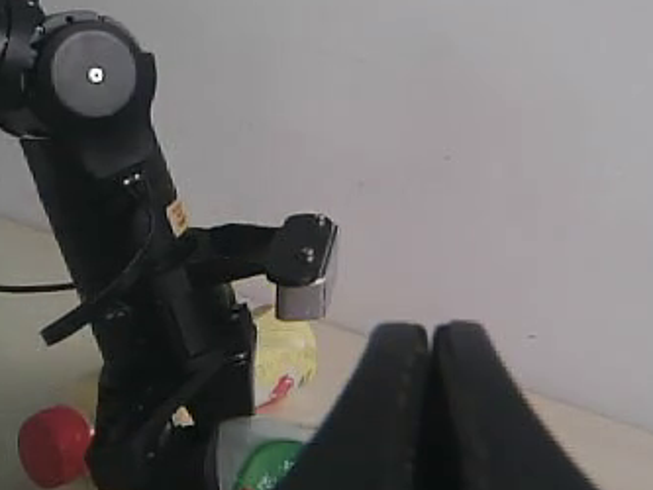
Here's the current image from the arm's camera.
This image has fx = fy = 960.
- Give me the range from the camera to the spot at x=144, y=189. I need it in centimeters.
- Roughly 42.7 centimeters.
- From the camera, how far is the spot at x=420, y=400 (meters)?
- The camera is 0.098 meters from the spot at x=420, y=400.
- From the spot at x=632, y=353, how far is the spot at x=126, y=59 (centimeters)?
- About 47.2 centimeters apart.
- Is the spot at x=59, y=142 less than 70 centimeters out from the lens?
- yes
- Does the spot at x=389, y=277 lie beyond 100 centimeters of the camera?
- no
